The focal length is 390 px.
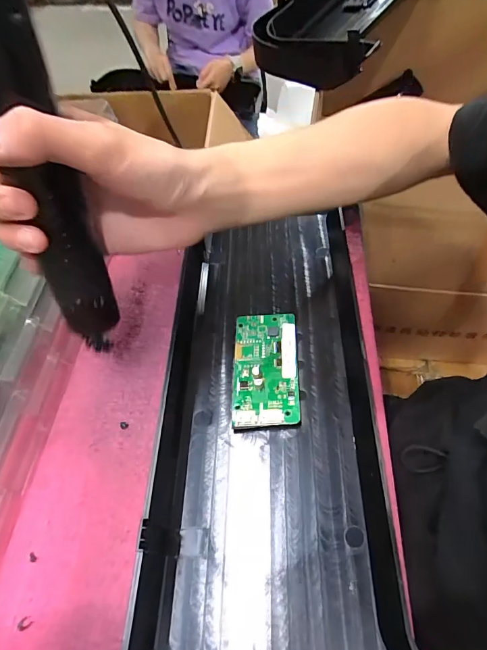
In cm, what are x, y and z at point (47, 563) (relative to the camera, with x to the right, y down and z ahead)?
(-11.7, 14.6, 25.1)

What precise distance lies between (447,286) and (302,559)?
571mm

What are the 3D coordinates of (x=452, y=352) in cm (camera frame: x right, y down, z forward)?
(49.4, 6.5, 84.6)

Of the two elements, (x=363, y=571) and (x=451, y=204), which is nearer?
(x=363, y=571)

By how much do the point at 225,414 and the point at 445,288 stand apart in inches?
21.27

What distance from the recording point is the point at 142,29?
1.389 m

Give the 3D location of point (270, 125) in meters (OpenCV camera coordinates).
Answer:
(0.147, -0.958, 1.894)

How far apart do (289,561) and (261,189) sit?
233mm

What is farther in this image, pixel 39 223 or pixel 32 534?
pixel 32 534

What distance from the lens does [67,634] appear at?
9.01 inches

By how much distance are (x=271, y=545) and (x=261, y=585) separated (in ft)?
0.069

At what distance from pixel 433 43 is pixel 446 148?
1.925ft

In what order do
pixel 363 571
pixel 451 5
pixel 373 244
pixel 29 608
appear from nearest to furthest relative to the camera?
1. pixel 363 571
2. pixel 29 608
3. pixel 373 244
4. pixel 451 5

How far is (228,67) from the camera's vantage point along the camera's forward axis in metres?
1.202

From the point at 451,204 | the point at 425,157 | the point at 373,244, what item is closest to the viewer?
the point at 425,157

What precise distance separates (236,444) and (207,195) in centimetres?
16.5

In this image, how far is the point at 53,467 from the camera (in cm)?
28.7

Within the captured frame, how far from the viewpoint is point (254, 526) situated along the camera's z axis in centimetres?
23.9

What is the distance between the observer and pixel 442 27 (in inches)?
26.81

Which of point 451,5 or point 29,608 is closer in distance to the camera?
point 29,608

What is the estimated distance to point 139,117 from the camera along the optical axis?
3.933 ft

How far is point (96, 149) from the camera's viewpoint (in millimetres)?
197

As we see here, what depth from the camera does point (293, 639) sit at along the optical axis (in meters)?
0.206
